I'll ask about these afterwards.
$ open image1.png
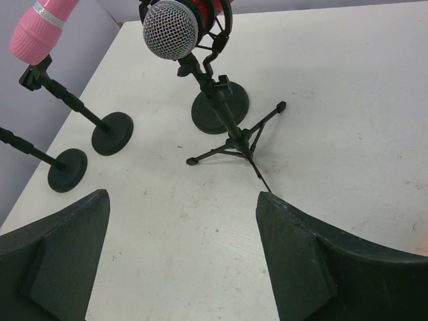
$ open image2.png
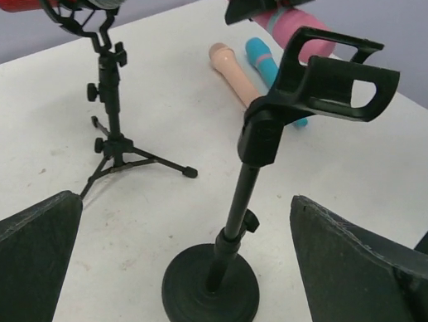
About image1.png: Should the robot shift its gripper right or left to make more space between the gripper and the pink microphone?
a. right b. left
a.
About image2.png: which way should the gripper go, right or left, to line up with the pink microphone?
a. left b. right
b.
